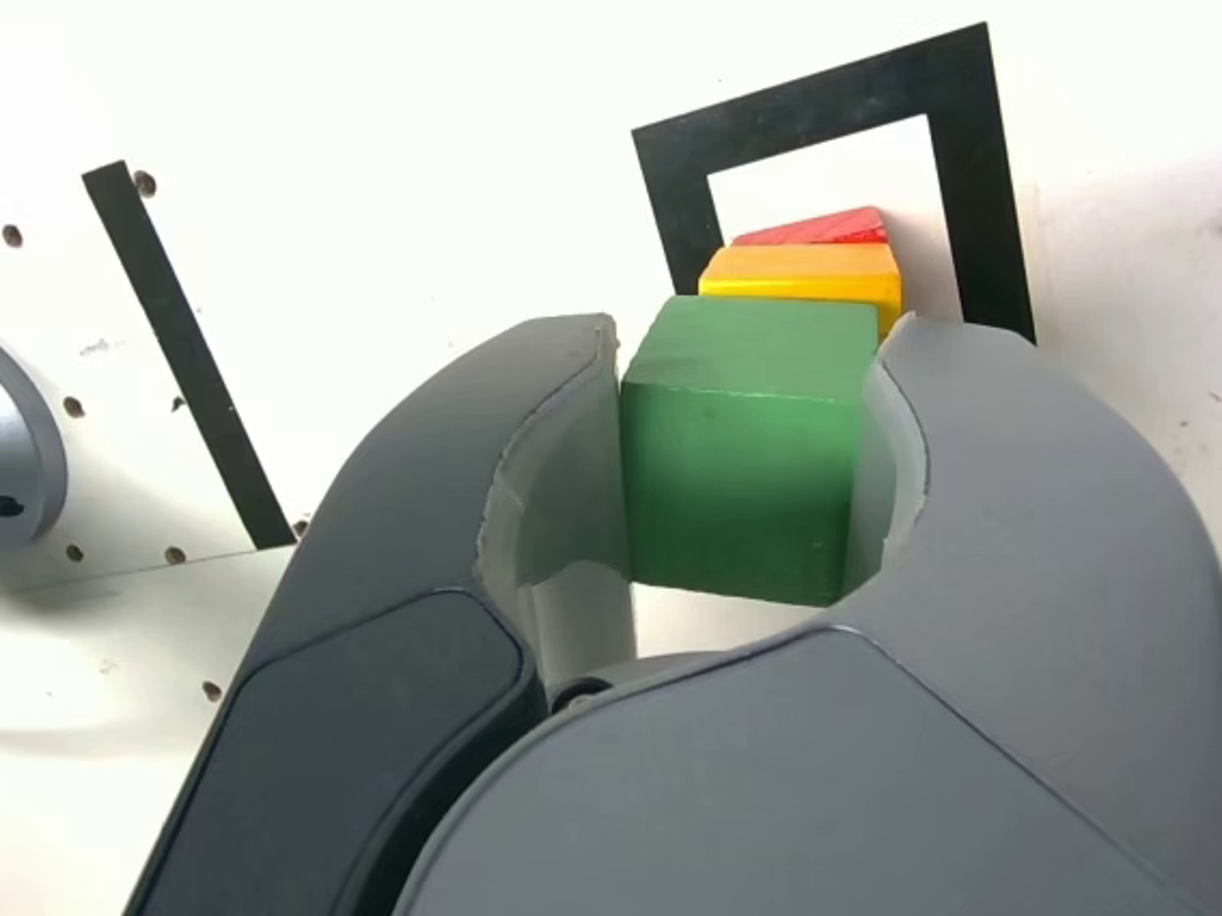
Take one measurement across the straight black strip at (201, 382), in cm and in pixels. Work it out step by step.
Physical size ≈ 14.9 cm
Opposite edges: (102, 168), (277, 546)
Apparent size = √((277 − 102)² + (546 − 168)²) = 417 px
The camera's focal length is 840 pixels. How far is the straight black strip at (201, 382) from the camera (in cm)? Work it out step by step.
Depth = focal length × physical size / apparent size = 840 × 14.9 / 417 = 30.0 cm
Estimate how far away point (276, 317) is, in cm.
29.1
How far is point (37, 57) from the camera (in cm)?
27.8
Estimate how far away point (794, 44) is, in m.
0.226
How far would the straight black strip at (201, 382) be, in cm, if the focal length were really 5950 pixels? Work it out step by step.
Depth = focal length × physical size / apparent size = 5950 × 14.9 / 417 = 212.6 cm
